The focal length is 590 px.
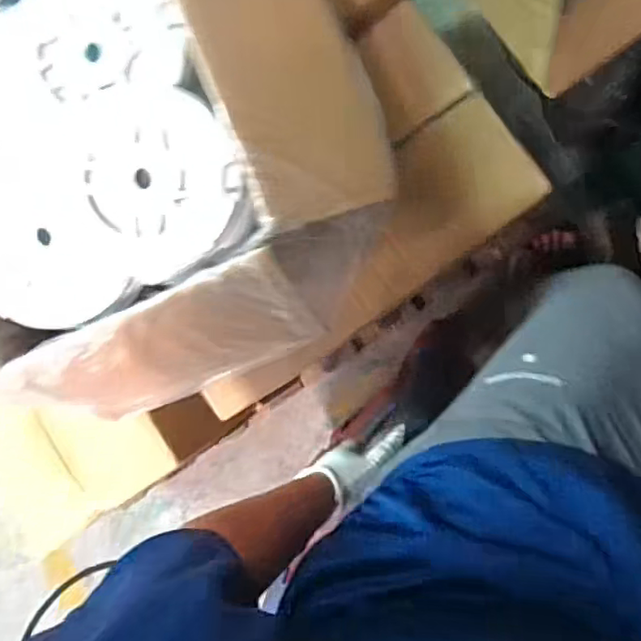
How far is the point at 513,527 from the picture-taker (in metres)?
0.426

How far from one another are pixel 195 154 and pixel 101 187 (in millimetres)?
76

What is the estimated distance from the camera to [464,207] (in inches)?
23.20

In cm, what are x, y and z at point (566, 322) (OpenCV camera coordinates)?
(21.1, 0.1, 49.5)

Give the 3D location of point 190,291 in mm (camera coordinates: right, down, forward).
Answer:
(-94, -22, 434)

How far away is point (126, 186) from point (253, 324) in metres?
0.142

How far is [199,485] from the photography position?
1.326 meters

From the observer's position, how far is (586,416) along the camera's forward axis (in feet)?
1.505

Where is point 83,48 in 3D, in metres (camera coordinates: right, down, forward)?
(-0.179, -0.207, 0.442)

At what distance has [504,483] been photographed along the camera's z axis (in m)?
0.438

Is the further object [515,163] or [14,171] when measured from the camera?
[515,163]

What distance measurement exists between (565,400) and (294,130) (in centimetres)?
30.1

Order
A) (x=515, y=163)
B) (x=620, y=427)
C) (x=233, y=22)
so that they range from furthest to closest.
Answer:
(x=515, y=163) > (x=620, y=427) > (x=233, y=22)

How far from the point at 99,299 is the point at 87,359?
4.7 centimetres

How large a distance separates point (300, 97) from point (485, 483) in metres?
0.323

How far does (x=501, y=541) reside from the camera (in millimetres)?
423

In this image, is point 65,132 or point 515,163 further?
point 515,163

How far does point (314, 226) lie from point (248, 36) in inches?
6.00

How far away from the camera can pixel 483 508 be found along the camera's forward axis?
0.433 meters

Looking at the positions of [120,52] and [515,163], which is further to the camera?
[515,163]

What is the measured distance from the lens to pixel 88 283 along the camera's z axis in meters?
0.471

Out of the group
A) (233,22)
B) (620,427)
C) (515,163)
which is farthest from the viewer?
(515,163)

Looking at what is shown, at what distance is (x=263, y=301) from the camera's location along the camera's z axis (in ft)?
1.488
